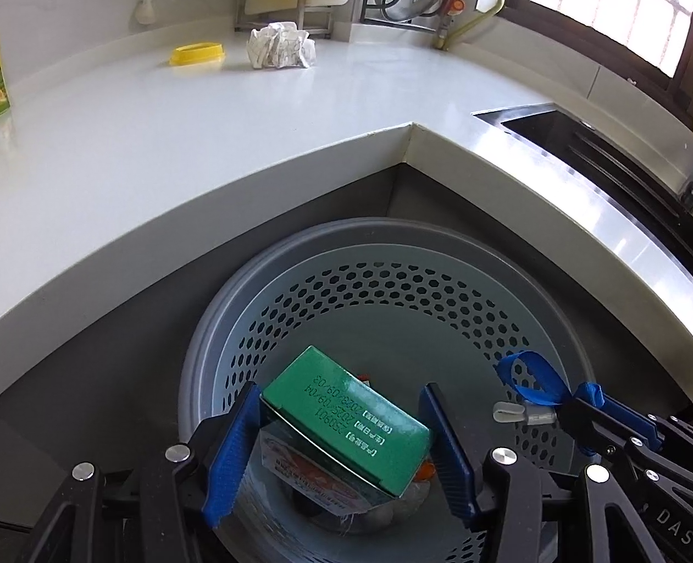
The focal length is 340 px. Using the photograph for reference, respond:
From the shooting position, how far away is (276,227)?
8.25 inches

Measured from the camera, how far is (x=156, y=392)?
0.195m

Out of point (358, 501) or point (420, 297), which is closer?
point (358, 501)

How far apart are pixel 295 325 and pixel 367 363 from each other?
12.9cm

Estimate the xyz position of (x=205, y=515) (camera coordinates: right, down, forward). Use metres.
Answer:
(-0.033, 0.054, 0.059)

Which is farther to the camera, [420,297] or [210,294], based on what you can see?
[420,297]

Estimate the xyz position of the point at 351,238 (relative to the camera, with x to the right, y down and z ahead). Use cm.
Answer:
(0.4, -3.1, 24.7)

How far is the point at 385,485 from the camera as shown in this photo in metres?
0.085

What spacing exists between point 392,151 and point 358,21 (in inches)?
18.00

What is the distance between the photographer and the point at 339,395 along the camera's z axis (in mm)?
100

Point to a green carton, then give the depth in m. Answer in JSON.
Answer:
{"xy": [346, 420], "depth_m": 0.095}

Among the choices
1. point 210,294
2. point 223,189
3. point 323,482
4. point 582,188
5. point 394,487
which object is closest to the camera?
point 394,487

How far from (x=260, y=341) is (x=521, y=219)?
210mm

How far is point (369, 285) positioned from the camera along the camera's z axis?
0.953 ft

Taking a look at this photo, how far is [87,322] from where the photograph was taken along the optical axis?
0.126 meters

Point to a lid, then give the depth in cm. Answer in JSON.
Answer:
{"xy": [195, 53], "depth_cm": 32.2}

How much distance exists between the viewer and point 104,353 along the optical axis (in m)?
0.146

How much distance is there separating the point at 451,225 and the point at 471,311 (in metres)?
0.077

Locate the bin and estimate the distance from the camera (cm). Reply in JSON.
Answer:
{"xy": [450, 287], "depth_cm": 28.1}

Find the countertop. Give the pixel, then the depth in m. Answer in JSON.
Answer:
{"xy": [177, 138], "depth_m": 0.180}

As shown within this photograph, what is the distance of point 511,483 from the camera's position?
6.3cm
